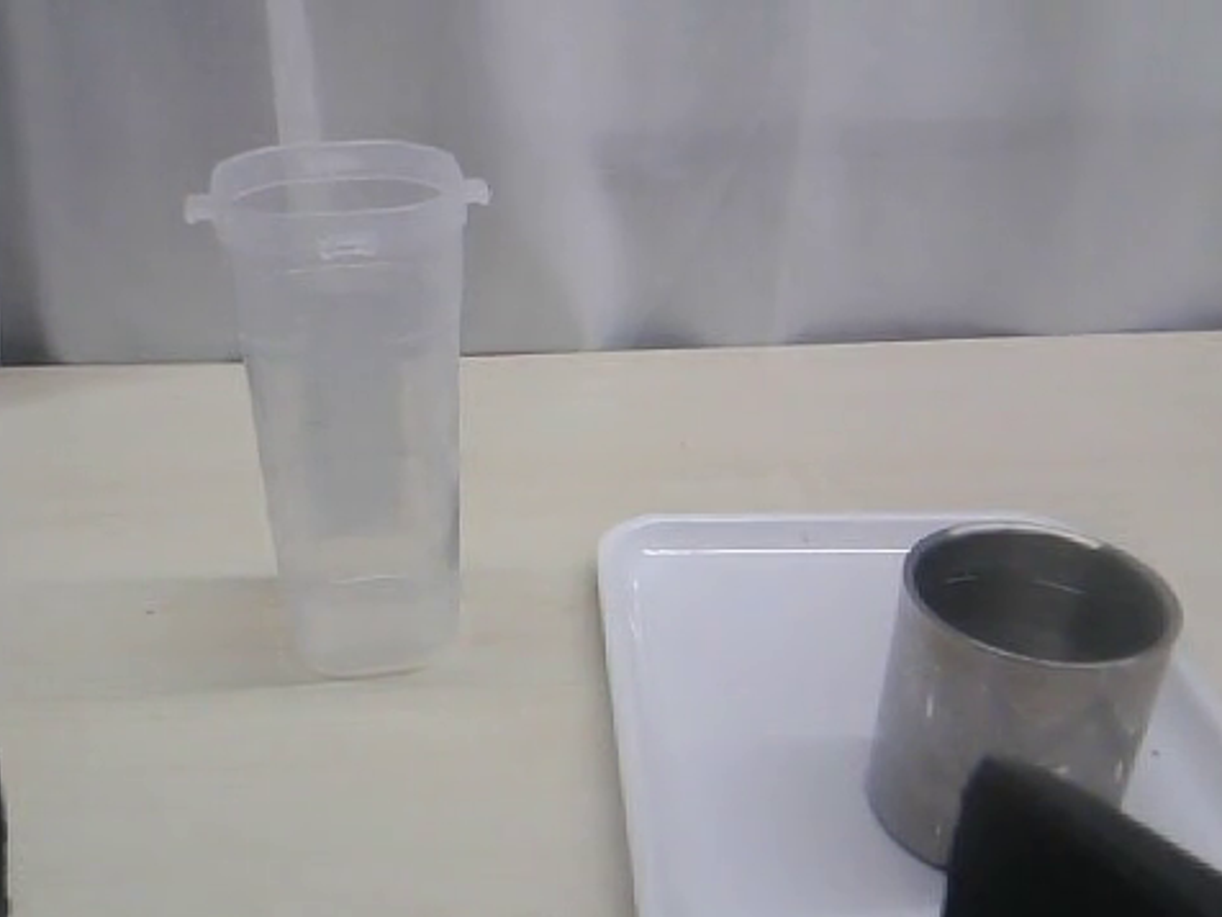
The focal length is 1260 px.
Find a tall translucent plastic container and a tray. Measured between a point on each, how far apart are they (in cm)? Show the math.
Tall translucent plastic container: pixel (345, 401), depth ≈ 38.8 cm
Tray: pixel (753, 851), depth ≈ 36.9 cm
Gap in the image plane ≈ 18.0 cm
Depth gap = 38.8 − 36.9 = 1.9 cm
Straight-line distance = √(gap in the image plane² + depth gap²) = √(18.0² + 1.9²) = 18.1 cm
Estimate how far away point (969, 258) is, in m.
0.665
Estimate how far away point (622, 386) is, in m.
0.647
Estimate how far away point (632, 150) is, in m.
0.626
